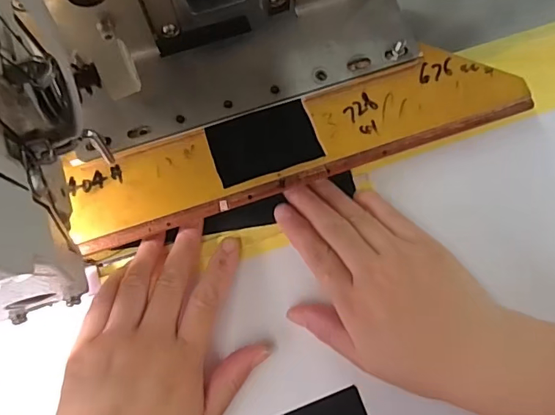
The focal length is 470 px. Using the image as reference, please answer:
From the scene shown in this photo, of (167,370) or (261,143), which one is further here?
(261,143)

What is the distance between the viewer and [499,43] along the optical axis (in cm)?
34.5

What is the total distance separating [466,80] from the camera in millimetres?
302

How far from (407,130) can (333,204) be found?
67 mm

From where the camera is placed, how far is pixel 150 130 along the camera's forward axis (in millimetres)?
284

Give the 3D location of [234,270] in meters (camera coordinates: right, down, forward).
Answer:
(-0.027, 0.039, 0.290)

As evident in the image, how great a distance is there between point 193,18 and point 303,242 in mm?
156

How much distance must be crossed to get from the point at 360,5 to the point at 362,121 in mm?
76

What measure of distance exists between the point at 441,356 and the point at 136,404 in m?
0.159

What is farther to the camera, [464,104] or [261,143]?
[261,143]

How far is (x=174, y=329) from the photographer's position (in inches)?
10.34

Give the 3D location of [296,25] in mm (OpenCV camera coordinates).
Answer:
(12, -116, 299)

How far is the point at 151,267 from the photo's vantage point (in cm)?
28.0

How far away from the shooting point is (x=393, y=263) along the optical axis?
0.257m

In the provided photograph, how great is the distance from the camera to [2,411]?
29.2 cm

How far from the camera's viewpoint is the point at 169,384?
0.807 ft

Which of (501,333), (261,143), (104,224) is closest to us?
(501,333)

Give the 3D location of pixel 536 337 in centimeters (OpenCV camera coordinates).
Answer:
(13.5, 6.8, 24.6)

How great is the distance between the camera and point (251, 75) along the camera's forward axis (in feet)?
0.961

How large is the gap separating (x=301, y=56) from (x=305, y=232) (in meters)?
0.110

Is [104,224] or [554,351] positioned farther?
[104,224]

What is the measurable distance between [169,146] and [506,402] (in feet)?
0.763

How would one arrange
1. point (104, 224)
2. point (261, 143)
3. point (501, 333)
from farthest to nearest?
1. point (261, 143)
2. point (104, 224)
3. point (501, 333)
